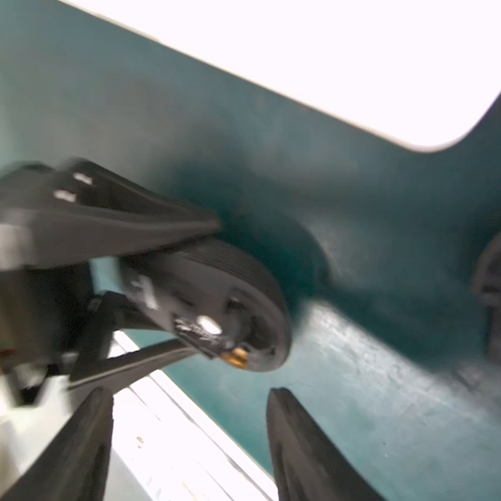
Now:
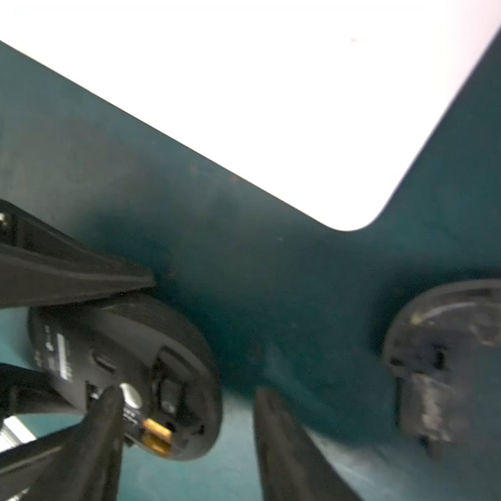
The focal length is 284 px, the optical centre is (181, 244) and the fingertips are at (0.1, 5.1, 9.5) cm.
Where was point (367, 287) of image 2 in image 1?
[459, 210]
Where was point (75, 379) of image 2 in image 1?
[161, 309]
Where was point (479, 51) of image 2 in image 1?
out of view
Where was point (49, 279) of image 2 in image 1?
[129, 233]
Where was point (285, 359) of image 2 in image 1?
[360, 285]
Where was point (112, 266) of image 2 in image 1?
[180, 214]
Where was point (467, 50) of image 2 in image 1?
out of view
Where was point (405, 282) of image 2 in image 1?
out of view
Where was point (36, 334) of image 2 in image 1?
[125, 273]
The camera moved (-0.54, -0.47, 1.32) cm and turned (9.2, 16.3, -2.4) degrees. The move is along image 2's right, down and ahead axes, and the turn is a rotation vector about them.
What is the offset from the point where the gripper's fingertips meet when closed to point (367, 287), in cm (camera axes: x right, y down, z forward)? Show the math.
In image 1: (459, 210)
Lens distortion: small
With the camera's turn undone = (459, 210) rotated by (-9.2, -16.3, 2.4) degrees = (332, 266)
Disparity in x = 332 − 367 = -35 px
Pixels from centre = 332 − 181 = 151 px
Depth = (focal length × move right − pixels from centre × move ahead) ÷ disparity = (284 × (-0.54) − 151 × 1.32) ÷ (-35) = (-153.36 − 199.32) ÷ (-35) = -352.68 ÷ (-35) = 10.1 cm
Right of the camera = (x − centre x) × depth ÷ focal length = (367 − 181) × 10.1 ÷ 284 = 6.6 cm
Down from the camera = (y − centre y) × depth ÷ focal length = (287 − 244) × 10.1 ÷ 284 = 1.5 cm
Offset = (right, down, depth) − fingertips = (6.6, 1.5, 10.1) − (0.1, 5.1, 9.5) = (6.5, -3.6, 0.6) cm
Between the fingers? no
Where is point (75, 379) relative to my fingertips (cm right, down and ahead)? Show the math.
In image 1: (161, 309)
Lens distortion: small, but non-square pixels can throw off triangulation
Estimated depth ≈ 11.6 cm
Right of the camera ≈ -4.3 cm
Down from the camera ≈ 5.2 cm
Offset = (right, down, depth) − fingertips = (-4.3, 5.2, 11.6) − (0.1, 5.1, 9.5) = (-4.4, 0.1, 2.1) cm
Between the fingers? no
